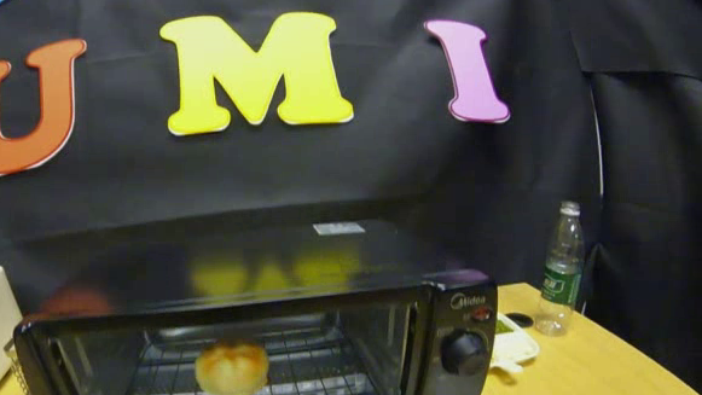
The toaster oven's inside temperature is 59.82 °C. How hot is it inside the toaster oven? It is 59.82 °C inside the toaster oven.
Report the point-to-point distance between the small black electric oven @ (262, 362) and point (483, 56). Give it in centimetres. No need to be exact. 82 cm.
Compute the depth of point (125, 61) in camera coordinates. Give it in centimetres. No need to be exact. 58 cm.
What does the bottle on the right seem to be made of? Clear plastic
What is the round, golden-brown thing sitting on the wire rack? It looks like a bread bun.
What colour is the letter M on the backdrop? The letter M is yellow.
